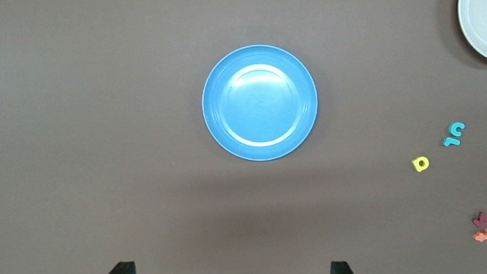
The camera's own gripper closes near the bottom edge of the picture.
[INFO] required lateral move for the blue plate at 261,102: Right
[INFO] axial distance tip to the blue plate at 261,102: 16.9 in
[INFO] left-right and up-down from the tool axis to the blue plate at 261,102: 0.8 in right, 3.9 in up
